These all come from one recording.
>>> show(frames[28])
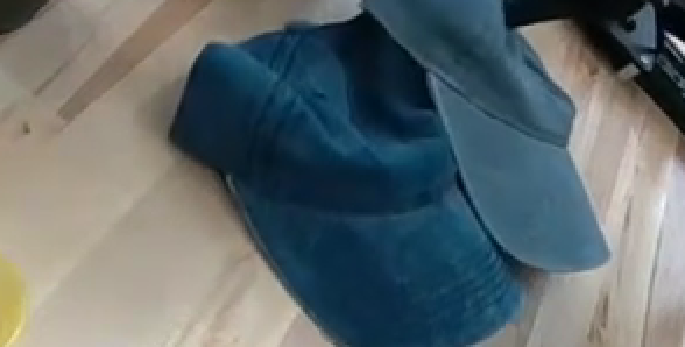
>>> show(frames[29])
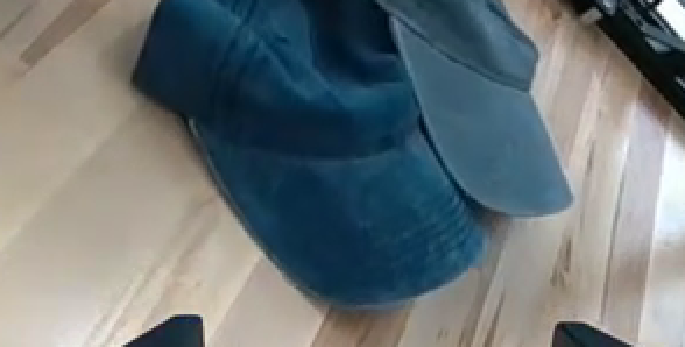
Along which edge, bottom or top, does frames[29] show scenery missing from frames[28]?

bottom

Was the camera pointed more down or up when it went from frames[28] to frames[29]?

down

